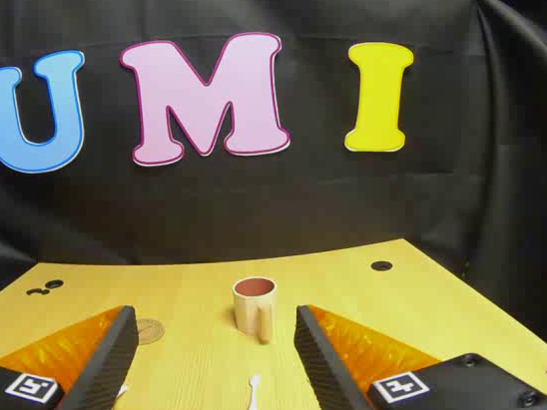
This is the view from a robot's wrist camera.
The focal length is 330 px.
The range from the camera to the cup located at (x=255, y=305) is 21.0 in.
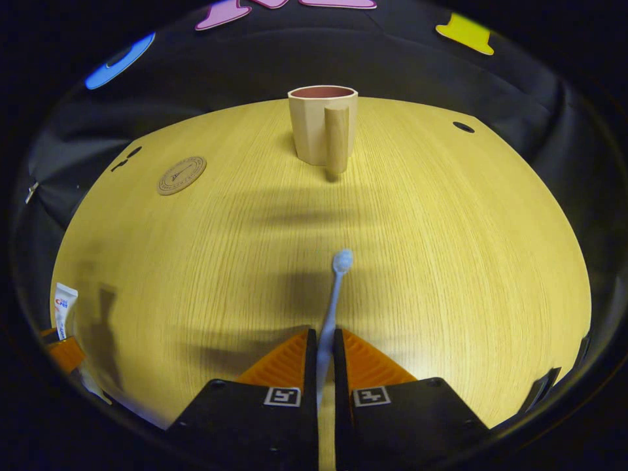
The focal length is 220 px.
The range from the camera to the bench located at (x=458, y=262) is 6.9 in.
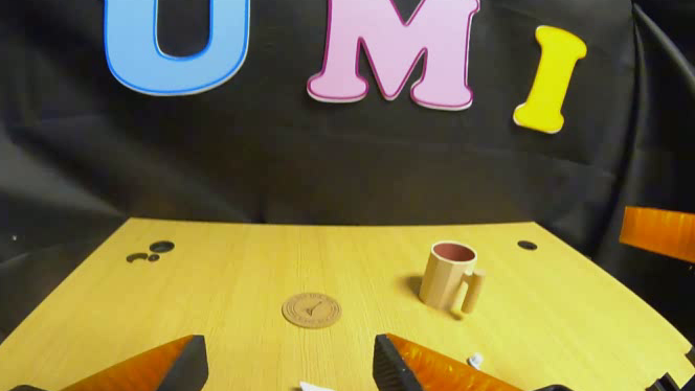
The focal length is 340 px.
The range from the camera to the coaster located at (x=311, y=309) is 18.6 in.
